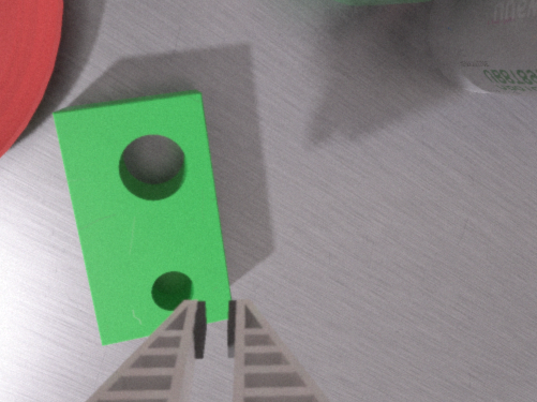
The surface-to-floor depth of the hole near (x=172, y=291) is 0.014 meters.
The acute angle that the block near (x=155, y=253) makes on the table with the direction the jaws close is 84°.
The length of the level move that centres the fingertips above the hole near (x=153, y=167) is 0.040 meters.
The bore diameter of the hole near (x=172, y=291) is 0.016 meters.
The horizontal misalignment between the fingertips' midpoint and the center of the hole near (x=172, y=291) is 0.016 meters.
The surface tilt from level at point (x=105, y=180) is 0°.
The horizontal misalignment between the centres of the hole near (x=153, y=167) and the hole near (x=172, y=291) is 0.047 meters.
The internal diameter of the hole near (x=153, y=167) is 0.024 meters.
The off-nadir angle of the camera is 20°.
